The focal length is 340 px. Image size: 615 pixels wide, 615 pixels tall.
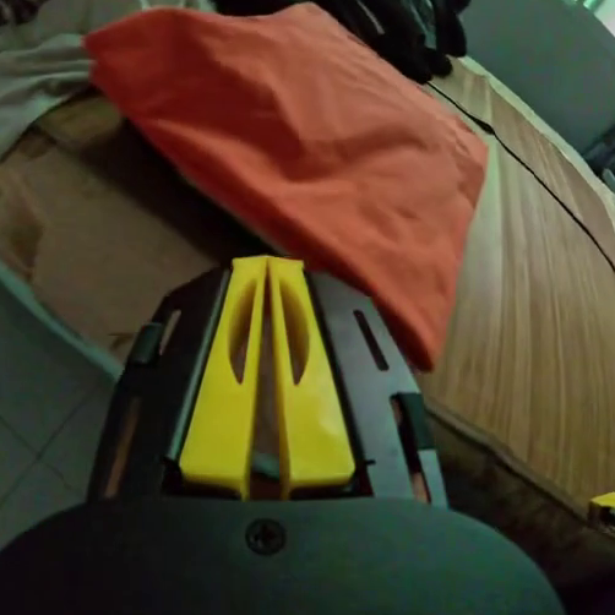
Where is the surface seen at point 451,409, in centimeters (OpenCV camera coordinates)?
(16.2, 11.5, 36.5)

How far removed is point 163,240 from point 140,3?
0.342 metres

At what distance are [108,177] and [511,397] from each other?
1.865 ft

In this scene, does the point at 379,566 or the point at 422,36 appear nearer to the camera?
the point at 379,566

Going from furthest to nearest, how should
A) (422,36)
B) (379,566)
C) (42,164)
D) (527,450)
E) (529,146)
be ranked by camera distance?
1. (529,146)
2. (422,36)
3. (527,450)
4. (42,164)
5. (379,566)

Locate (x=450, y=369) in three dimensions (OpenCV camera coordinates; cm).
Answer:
(16.8, 7.4, 39.0)

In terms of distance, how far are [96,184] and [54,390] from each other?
748 mm

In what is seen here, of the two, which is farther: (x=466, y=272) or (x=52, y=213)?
(x=466, y=272)

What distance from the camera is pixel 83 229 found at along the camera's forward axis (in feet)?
0.999

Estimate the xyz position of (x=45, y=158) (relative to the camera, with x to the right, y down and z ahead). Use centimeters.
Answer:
(-29.5, -16.4, 29.3)

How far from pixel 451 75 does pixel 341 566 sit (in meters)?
1.482

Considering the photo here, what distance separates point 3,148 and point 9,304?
2.506 feet

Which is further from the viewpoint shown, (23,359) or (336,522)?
(23,359)

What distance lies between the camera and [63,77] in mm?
297

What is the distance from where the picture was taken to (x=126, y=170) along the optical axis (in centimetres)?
32.1

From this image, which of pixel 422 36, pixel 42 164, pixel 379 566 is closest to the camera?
pixel 379 566

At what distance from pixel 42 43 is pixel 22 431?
902mm

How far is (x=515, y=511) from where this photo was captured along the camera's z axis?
38.1 cm

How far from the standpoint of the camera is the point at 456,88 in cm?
98.7

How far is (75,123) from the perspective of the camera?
1.022ft

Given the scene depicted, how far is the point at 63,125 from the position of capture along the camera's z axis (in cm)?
30.4

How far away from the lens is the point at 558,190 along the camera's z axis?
101.7 cm

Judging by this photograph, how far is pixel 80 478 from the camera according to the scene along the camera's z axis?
2.343 feet
